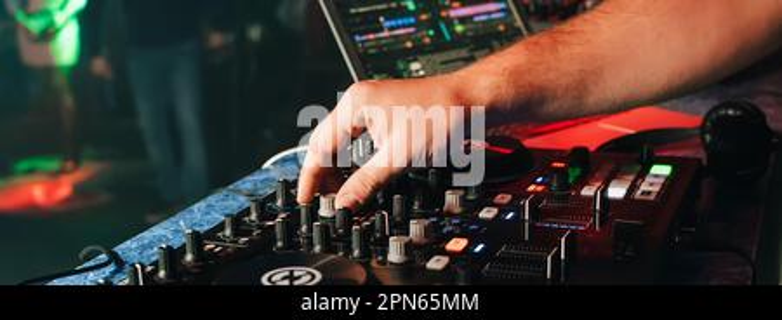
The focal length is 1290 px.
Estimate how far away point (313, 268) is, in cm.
81.6
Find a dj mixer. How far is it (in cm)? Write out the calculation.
Pixel: (428, 226)
Opposite edges: (58, 284), (694, 200)
Apparent span = √((694 − 58)² + (284 − 200)²) = 642 px
Physical span ≈ 45.0 cm
Depth = focal length × physical span ÷ apparent span = 1290 × 45.0 ÷ 642 = 90.4 cm
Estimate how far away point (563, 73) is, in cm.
99.0
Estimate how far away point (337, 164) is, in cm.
101.2
